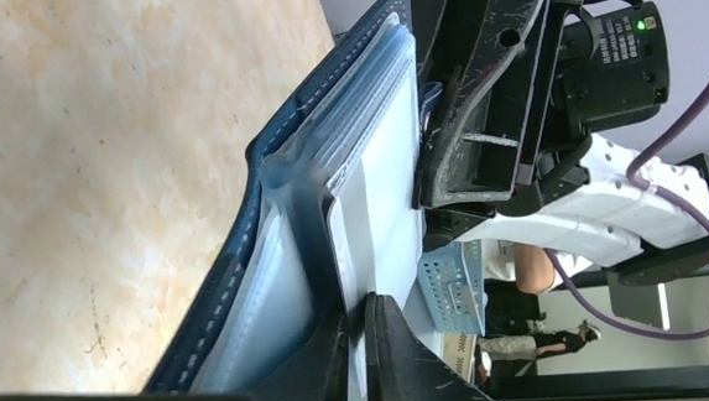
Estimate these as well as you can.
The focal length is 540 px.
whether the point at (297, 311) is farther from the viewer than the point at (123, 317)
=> No.
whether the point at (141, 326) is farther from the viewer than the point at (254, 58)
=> No.
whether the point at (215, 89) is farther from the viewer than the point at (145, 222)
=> Yes.
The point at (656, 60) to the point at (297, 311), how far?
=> 253 mm.
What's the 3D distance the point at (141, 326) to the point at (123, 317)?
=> 14 mm.
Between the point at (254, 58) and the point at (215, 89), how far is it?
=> 76 mm.
